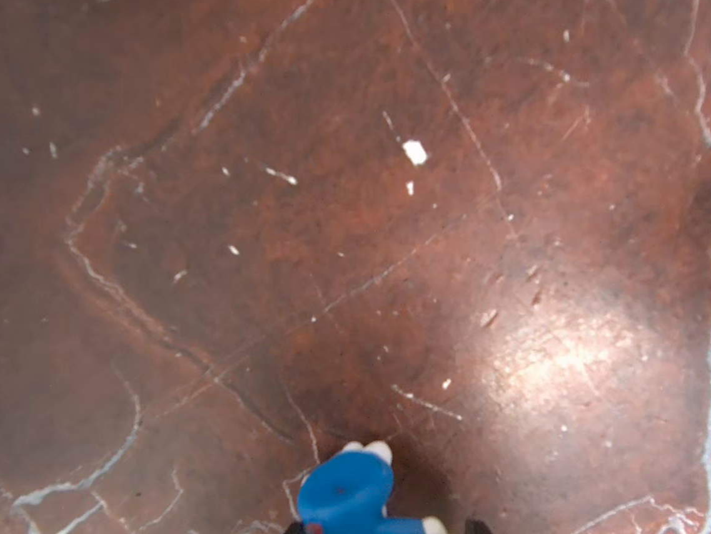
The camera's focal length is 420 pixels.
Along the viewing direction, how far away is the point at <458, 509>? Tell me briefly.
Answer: The point at <458, 509> lies at roughly 98 mm from the camera.
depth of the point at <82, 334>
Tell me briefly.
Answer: Measured from the camera, the point at <82, 334> is 101 mm away.
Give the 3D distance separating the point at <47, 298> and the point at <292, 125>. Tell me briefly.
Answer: The point at <47, 298> and the point at <292, 125> are 66 mm apart.
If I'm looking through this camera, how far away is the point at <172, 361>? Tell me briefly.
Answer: The estimated depth of the point at <172, 361> from the camera is 100 mm.
